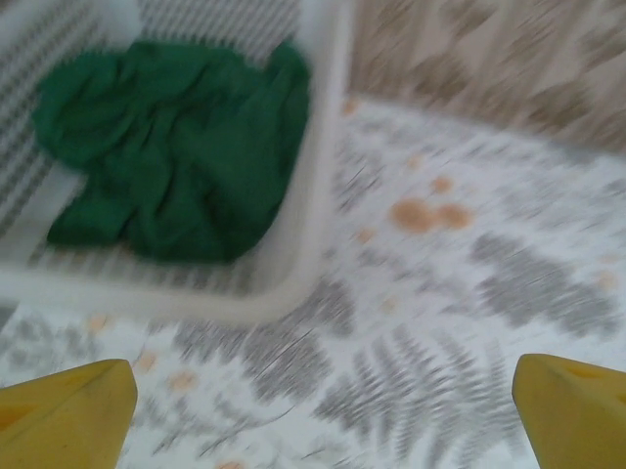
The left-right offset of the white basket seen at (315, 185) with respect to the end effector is 0.003 m to the left.
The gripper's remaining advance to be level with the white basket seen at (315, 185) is 0.137 m.
